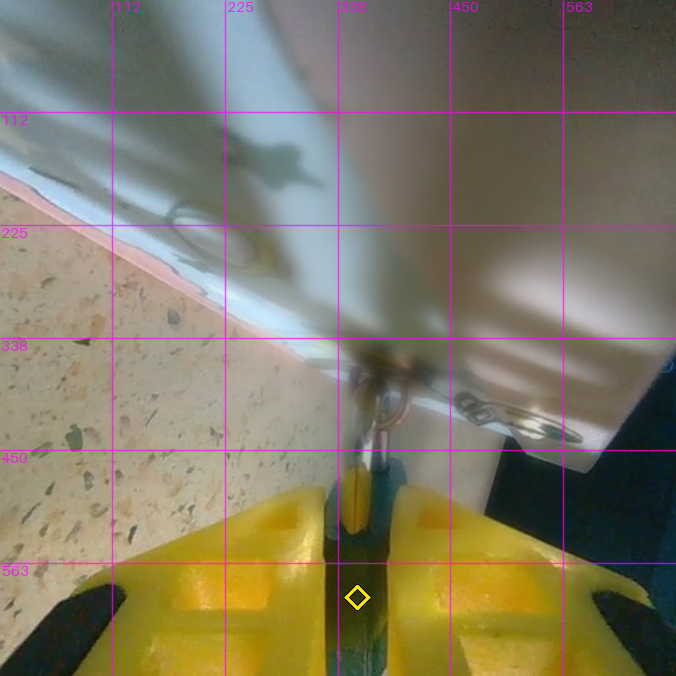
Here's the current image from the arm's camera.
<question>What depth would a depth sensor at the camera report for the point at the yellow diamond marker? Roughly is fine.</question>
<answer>Roughly 8 cm.</answer>
